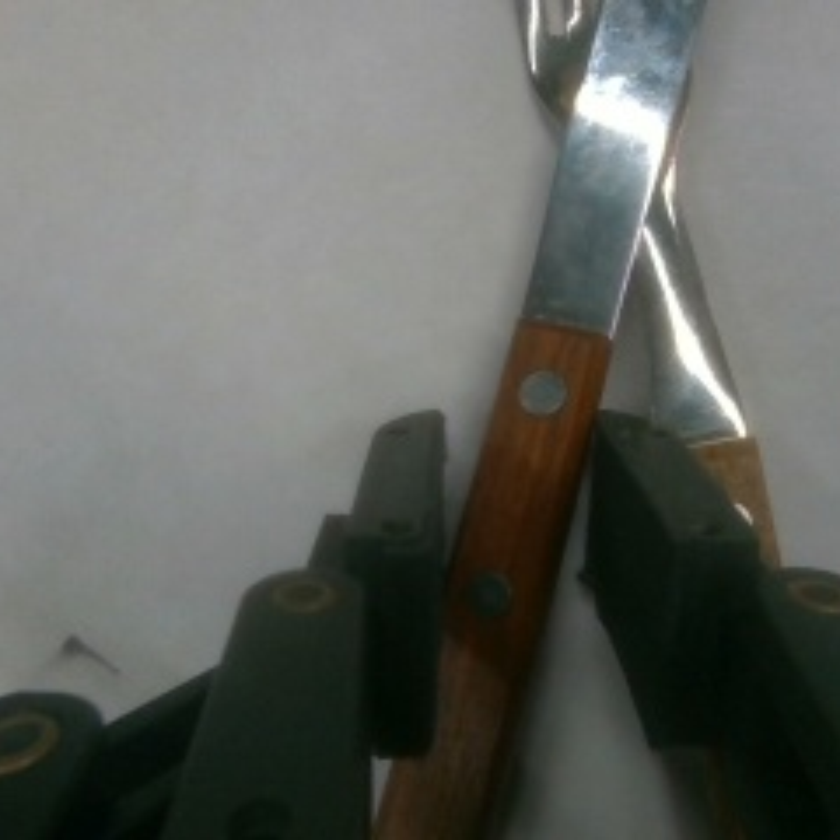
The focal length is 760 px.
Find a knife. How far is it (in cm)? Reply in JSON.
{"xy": [442, 785], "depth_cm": 8.6}
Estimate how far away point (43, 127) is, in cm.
12.0
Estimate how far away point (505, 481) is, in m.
0.09
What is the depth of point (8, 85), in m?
0.12
